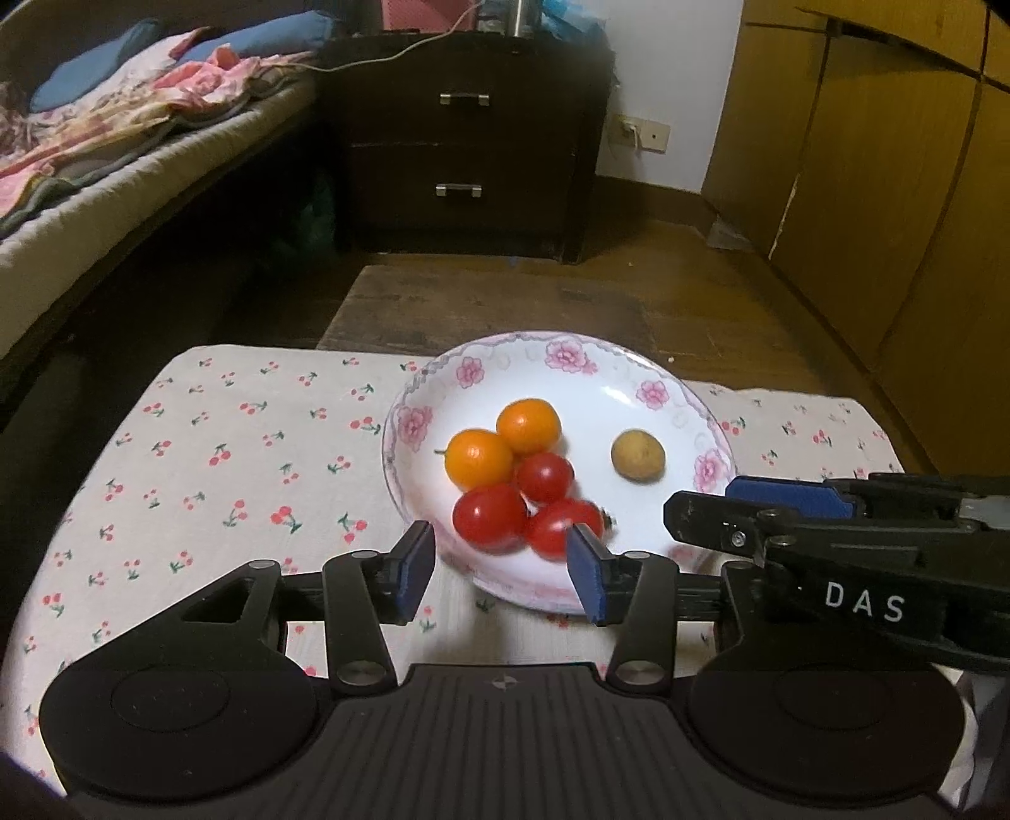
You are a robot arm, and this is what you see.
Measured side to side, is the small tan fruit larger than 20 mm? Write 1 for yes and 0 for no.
1
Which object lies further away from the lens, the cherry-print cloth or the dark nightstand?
The dark nightstand.
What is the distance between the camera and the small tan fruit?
241 mm.
